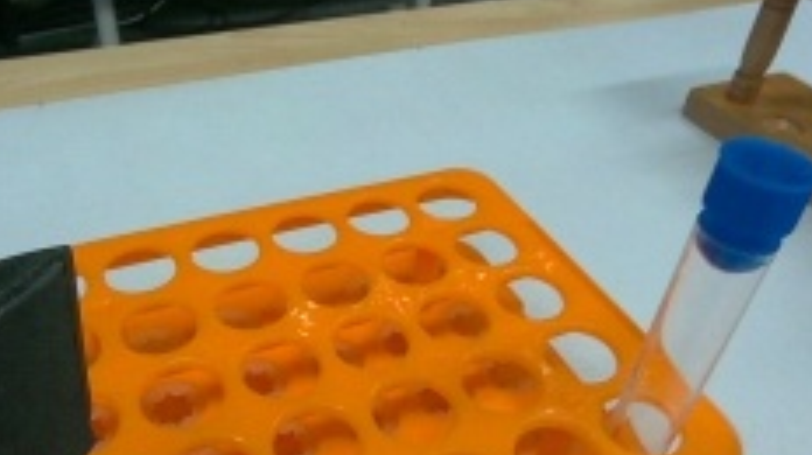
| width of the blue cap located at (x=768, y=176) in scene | 0.6 in |
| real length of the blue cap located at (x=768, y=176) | 0.9 in |
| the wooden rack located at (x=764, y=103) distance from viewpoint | 14.5 in |
